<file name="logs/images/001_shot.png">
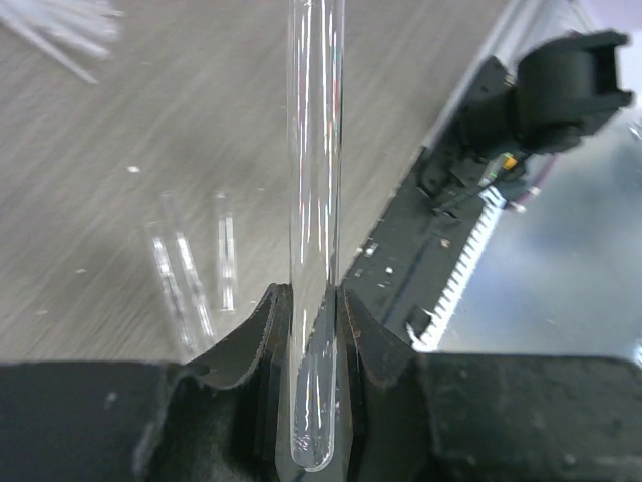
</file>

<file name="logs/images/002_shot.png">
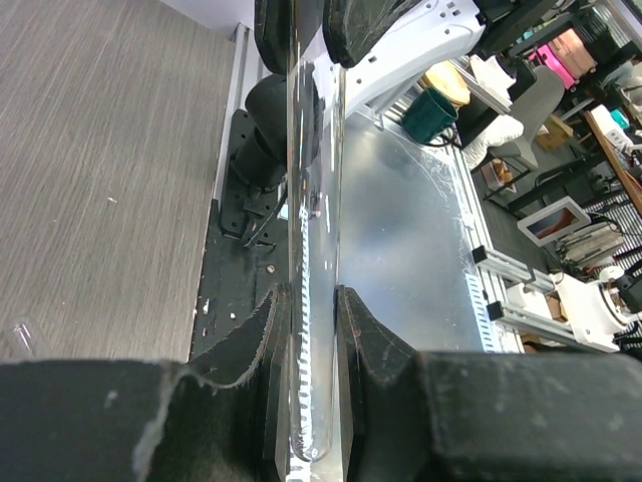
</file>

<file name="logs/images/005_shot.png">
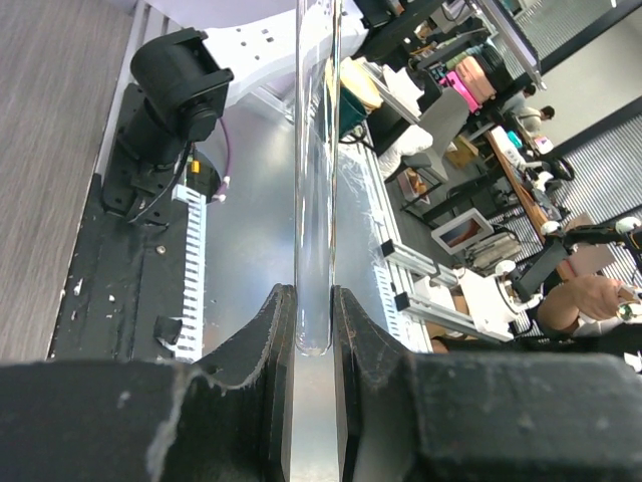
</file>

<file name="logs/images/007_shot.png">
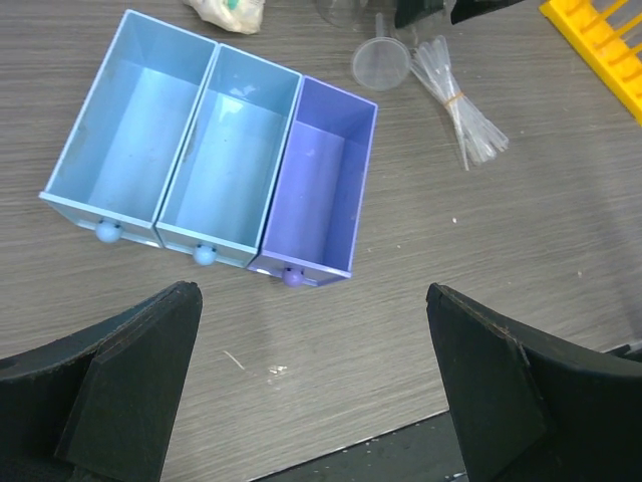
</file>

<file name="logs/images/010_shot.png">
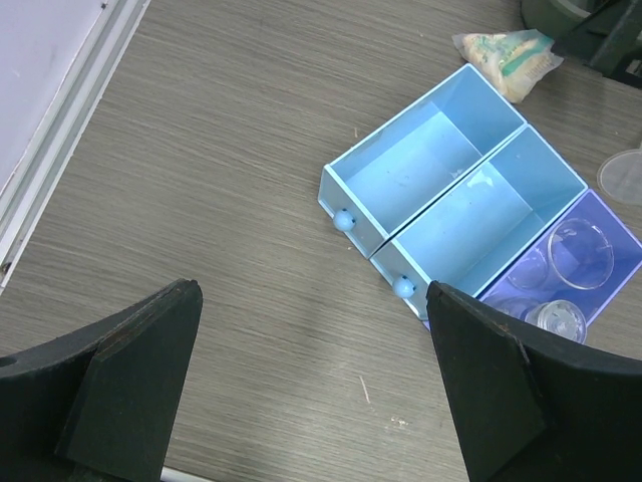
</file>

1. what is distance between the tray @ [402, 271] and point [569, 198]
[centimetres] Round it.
16 centimeters.
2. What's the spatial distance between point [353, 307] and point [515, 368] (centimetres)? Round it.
27 centimeters.
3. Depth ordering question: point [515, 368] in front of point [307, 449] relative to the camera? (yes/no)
Yes.
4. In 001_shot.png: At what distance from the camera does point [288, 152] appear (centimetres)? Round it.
34 centimeters.
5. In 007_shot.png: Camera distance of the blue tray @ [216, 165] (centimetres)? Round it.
37 centimeters.
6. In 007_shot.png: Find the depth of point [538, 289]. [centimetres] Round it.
46 centimeters.
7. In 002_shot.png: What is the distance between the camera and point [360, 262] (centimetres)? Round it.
55 centimeters.
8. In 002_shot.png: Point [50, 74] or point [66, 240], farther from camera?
Point [50, 74].
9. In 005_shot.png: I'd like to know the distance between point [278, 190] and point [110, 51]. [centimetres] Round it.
29 centimeters.
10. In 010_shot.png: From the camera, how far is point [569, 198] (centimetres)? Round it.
33 centimeters.
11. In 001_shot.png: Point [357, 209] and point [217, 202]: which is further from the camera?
Point [357, 209].
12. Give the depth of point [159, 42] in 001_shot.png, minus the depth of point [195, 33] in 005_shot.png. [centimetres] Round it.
-7 centimeters.
